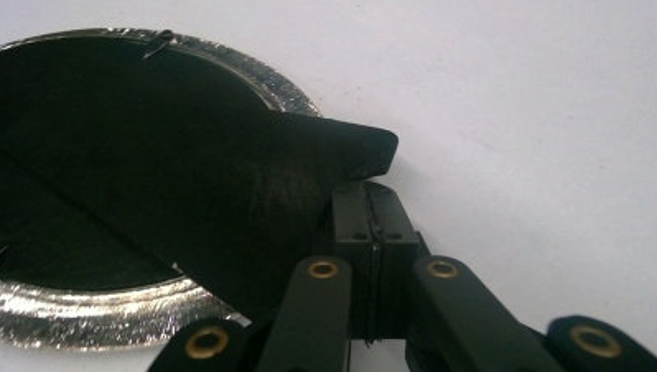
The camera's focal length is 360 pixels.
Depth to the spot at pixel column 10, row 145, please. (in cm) 11.7 cm
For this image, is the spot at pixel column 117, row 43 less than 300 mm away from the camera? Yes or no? yes
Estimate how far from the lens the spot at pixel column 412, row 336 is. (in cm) 7.0 cm
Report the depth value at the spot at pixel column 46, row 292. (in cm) 8.8 cm
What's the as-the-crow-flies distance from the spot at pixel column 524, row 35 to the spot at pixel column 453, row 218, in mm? 105 mm
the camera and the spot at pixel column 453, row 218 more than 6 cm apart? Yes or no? yes
